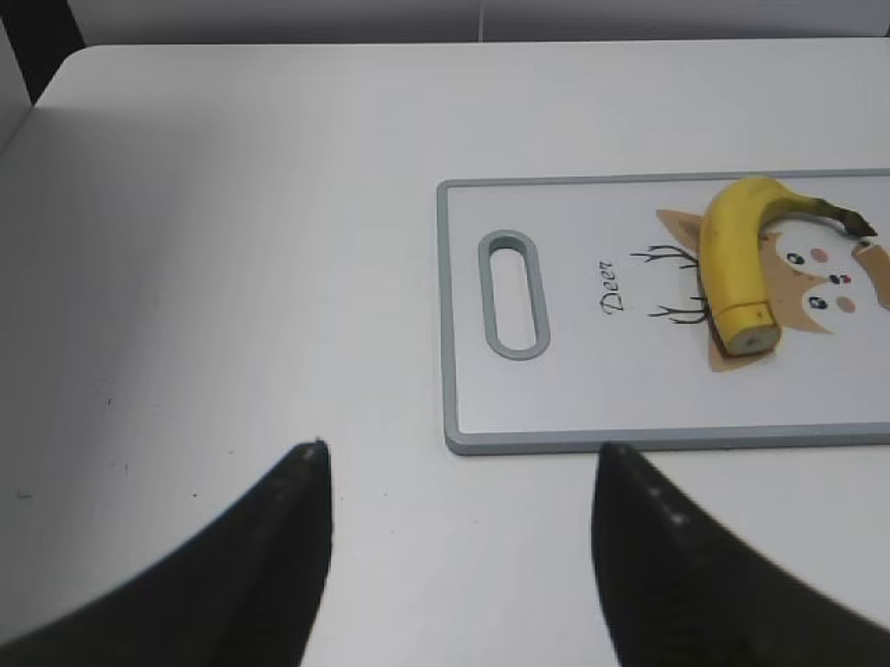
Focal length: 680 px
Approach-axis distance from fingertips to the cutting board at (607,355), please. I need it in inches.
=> 11 in from the fingertips.
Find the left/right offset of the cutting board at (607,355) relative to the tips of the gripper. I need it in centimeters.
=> Approximately 9 cm right.
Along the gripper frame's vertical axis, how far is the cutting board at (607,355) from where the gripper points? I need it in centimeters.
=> It's 10 cm down in the gripper's frame.
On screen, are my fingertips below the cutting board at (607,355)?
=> Yes.
